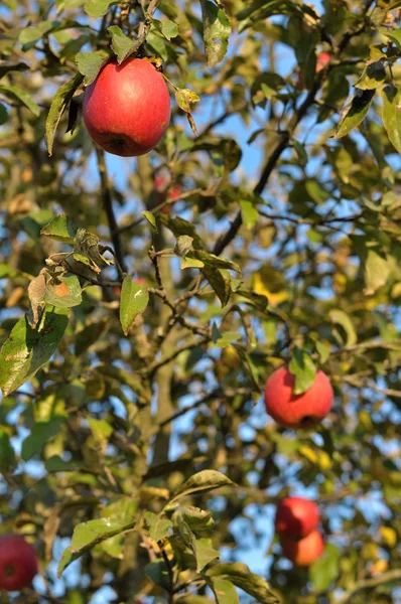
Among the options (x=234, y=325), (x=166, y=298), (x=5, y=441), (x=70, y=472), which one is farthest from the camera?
(x=234, y=325)

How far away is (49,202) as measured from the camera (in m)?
3.14

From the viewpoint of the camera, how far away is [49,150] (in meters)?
1.39

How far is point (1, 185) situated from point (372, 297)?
240cm

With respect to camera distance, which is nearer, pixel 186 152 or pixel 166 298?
pixel 166 298

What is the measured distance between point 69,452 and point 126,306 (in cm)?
247

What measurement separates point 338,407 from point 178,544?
102 inches

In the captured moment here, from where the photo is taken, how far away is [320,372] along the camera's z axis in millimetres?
2408

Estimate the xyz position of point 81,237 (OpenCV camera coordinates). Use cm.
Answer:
(-24, -13, 138)

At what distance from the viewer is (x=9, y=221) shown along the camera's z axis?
3.76 meters

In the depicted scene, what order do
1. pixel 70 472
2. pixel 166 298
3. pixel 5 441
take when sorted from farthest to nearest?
pixel 70 472, pixel 5 441, pixel 166 298

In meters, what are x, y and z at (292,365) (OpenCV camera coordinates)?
(0.29, 0.20, 2.21)

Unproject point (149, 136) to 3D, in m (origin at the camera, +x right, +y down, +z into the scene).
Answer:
(-0.11, -0.35, 1.50)

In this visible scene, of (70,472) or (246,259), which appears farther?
(246,259)

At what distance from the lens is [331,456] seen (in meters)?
2.72

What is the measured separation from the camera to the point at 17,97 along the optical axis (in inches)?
78.3

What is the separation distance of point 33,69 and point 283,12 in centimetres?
80

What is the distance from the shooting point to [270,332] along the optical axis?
2598mm

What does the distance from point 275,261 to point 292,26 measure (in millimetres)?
1678

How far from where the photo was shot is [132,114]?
1436 millimetres

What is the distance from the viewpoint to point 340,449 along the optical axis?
11.8ft

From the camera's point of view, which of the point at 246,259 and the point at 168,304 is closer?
the point at 168,304

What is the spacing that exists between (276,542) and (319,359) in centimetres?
161
